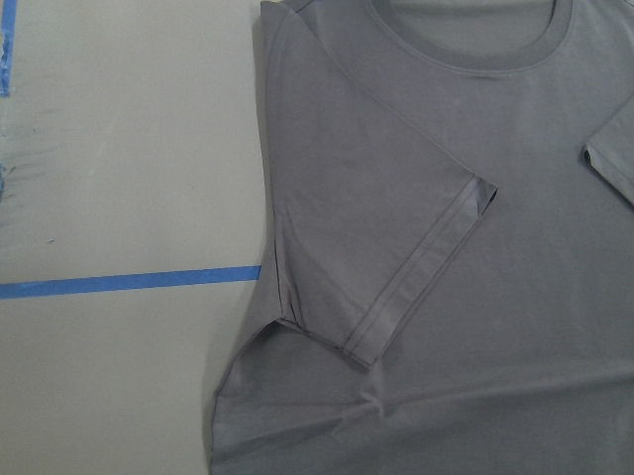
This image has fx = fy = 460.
lens-to-spot at (x=87, y=289) distance = 304 mm
closer one (the spot at (x=336, y=72), the spot at (x=584, y=437)) = The spot at (x=584, y=437)
Euclidean distance the spot at (x=87, y=289) to the spot at (x=432, y=293) = 235 mm
depth reading for the spot at (x=432, y=293) = 329 mm
the spot at (x=216, y=394) camera distance = 295 mm
